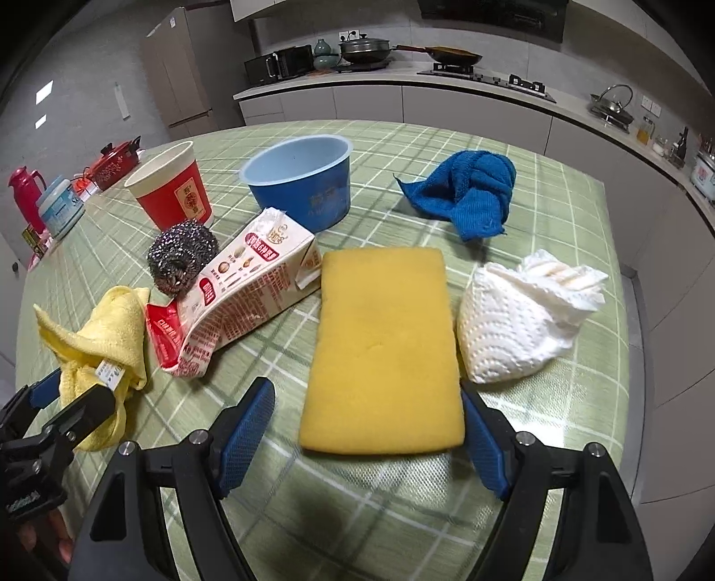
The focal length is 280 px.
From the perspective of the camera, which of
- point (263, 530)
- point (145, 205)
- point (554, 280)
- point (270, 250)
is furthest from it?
point (145, 205)

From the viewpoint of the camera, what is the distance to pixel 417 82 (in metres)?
1.01

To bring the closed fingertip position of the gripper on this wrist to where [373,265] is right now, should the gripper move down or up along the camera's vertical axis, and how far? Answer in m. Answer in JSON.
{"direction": "up", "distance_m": 0.057}

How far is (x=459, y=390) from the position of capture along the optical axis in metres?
0.10

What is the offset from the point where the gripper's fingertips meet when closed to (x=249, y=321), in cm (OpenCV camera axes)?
(-6.1, -2.9, 1.0)

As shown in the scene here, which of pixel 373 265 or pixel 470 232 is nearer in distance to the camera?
pixel 373 265

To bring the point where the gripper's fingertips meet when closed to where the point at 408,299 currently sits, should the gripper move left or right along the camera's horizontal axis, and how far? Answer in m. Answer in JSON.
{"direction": "right", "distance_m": 0.020}

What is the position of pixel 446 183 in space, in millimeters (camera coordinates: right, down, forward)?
(67, -97, 190)

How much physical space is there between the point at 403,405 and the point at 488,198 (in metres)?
0.15

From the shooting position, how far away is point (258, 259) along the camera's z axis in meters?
0.13

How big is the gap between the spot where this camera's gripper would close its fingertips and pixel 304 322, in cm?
4.7

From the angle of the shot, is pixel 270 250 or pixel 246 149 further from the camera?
pixel 246 149

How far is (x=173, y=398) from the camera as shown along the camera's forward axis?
0.13m

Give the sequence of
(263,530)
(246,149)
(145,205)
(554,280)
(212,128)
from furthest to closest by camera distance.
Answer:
(212,128) → (246,149) → (145,205) → (554,280) → (263,530)

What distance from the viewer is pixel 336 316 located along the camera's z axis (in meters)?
0.12

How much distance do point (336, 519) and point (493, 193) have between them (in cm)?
21.0

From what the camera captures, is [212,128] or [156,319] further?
[212,128]

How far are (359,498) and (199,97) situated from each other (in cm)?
237.1

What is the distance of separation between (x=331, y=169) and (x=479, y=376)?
14.6 cm

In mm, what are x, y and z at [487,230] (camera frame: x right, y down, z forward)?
(78, -47, 150)

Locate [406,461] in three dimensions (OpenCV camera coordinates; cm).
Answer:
(2.0, 6.5, 10.2)

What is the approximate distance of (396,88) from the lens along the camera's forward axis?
1.09 metres

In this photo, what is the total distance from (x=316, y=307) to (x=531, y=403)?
12.5 cm

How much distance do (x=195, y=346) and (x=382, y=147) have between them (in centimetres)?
27.6

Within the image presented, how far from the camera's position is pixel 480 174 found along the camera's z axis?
0.16 meters

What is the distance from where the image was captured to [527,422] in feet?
0.34

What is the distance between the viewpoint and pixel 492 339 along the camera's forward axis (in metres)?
0.11
